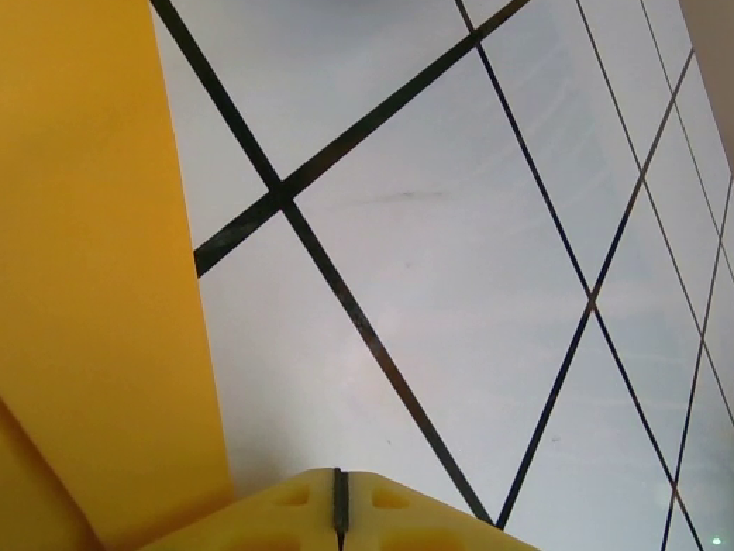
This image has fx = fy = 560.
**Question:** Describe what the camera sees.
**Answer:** A pale, slightly shiny tiled surface with dark lines between the tiles stretches away at a tilted angle. A large flat yellow-orange surface covers the left side, and a yellow part with a dark strip in its middle, likely the gripper, pokes in at the bottom.

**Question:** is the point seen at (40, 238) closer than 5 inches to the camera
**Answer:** Yes.

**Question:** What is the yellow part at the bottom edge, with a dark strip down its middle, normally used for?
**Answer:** Probably gripping and picking things up

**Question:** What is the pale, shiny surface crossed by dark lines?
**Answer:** A tiled surface, probably a floor

